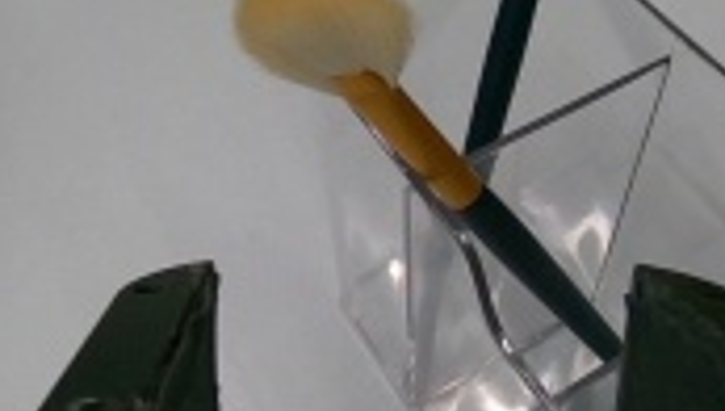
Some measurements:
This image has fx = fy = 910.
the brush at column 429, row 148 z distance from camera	15.1 cm
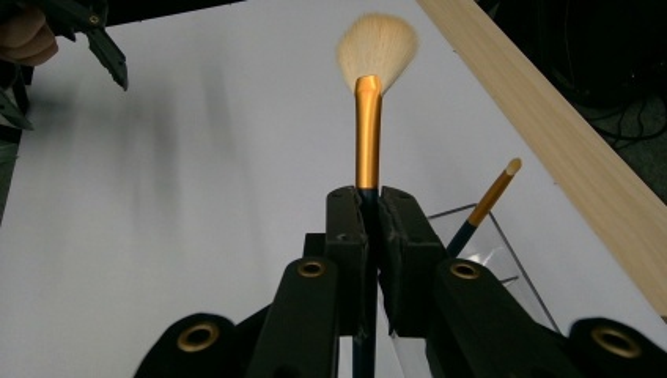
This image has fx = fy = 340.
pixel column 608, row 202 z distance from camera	33.2 cm
